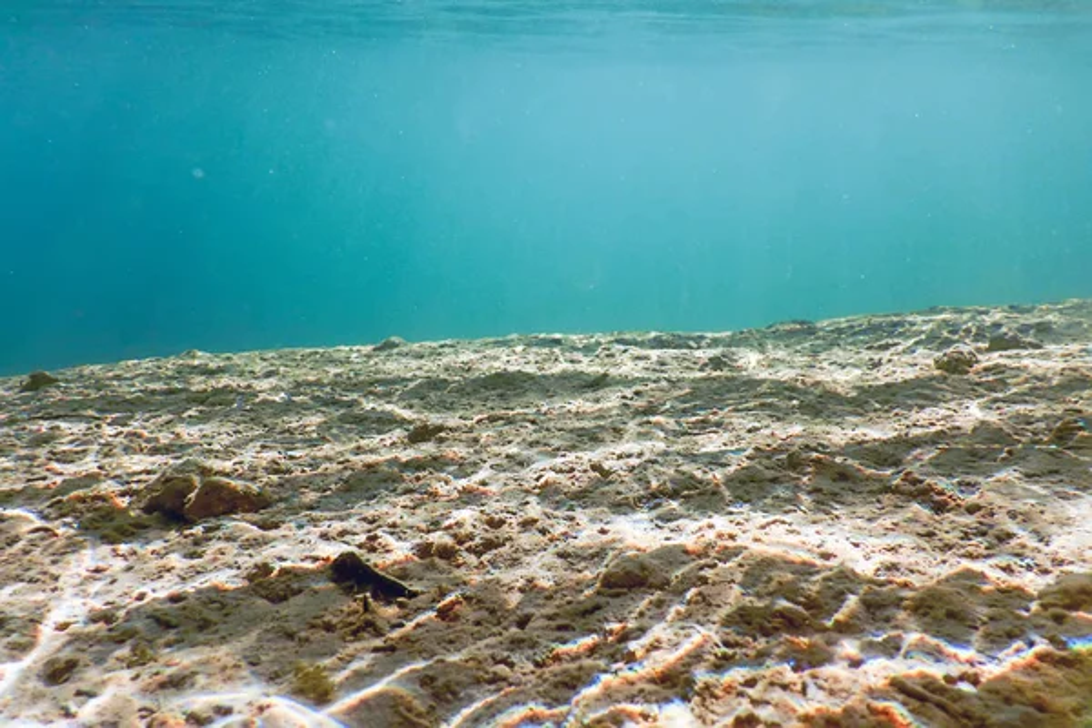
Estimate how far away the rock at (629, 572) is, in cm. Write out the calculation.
Edge pixels: (598, 579), (667, 573)
Real size ≈ 26.7 cm
Apparent size = √((667 − 598)² + (579 − 573)²) = 69 px
Focal length ≈ 680 px
Distance from the camera = focal length × real size / apparent size = 680 × 26.7 / 69 = 263.1 cm
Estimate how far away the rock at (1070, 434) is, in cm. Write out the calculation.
Edge pixels: (1050, 432), (1091, 432)
Real size ≈ 23.9 cm
Apparent size = 1091 − 1050 = 41 px
Distance from the camera = focal length × real size / apparent size = 680 × 23.9 / 41 = 396.4 cm
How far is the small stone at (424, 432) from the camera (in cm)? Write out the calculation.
Edge pixels: (406, 435), (445, 429)
Real size ≈ 27.5 cm
Apparent size = √((445 − 406)² + (435 − 429)²) = 39 px
Distance from the camera = focal length × real size / apparent size = 680 × 27.5 / 39 = 479.5 cm
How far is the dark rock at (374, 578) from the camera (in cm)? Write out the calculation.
Edge pixels: (339, 554), (411, 598)
Real size ≈ 33.7 cm
Apparent size = √((411 − 339)² + (598 − 554)²) = 84 px
Distance from the camera = focal length × real size / apparent size = 680 × 33.7 / 84 = 272.8 cm
